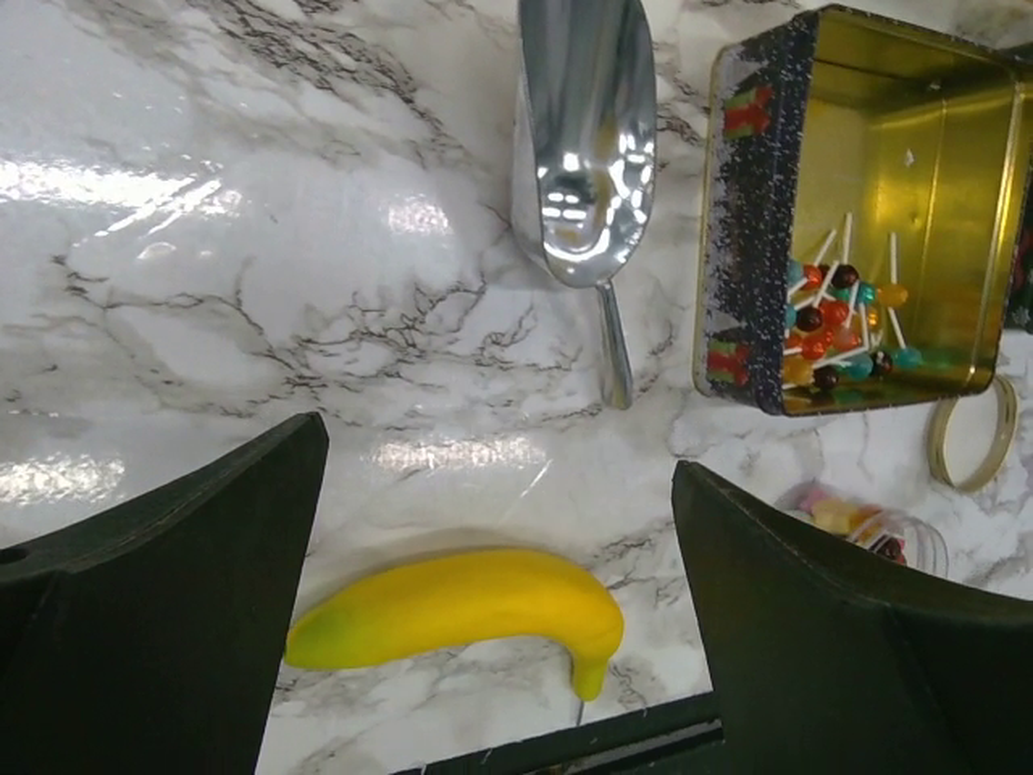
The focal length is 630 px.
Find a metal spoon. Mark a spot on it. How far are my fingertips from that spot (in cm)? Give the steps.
Where the fingertips would meet: pixel (493, 475), depth: about 14.9 cm
Metal spoon: pixel (586, 100), depth: about 21.9 cm
Forward = object depth - fingertip depth = 21.9 - 14.9 = 7.0 cm
Right of the fingertips: about 2.9 cm
Down from the fingertips: about -12.1 cm
Distance = sqrt(forward^2 + right^2 + down^2) = sqrt(7.0^2 + 2.9^2 + (-12.1)^2) = 14.3 cm
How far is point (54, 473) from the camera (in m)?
0.210
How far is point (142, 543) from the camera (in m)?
0.083
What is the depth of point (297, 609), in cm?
25.5
